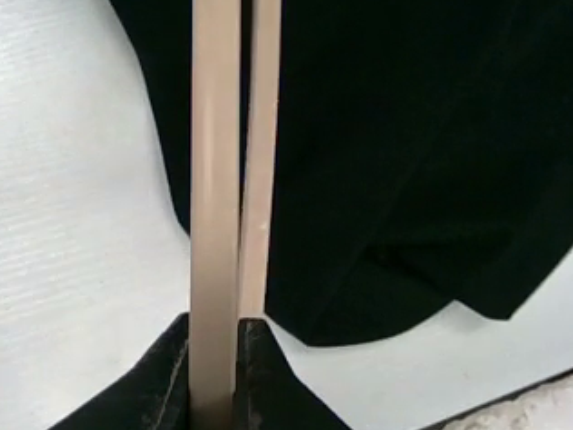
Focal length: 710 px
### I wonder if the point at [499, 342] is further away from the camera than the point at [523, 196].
Yes.

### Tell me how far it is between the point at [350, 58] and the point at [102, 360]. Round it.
16 cm.

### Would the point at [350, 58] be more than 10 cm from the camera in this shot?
Yes.

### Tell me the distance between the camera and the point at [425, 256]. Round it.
31 cm.

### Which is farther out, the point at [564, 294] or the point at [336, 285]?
The point at [564, 294].

